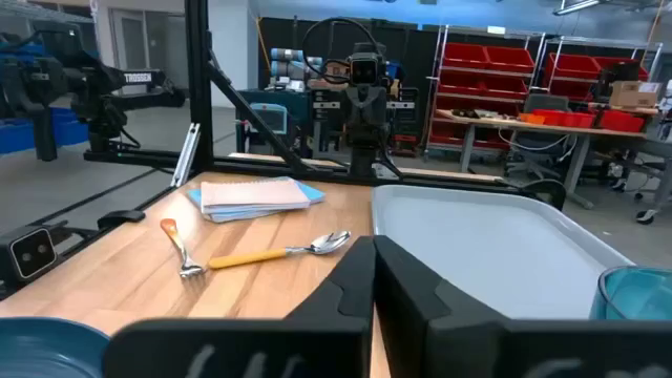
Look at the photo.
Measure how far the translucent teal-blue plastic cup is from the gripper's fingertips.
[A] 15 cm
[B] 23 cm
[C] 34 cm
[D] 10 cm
[A]
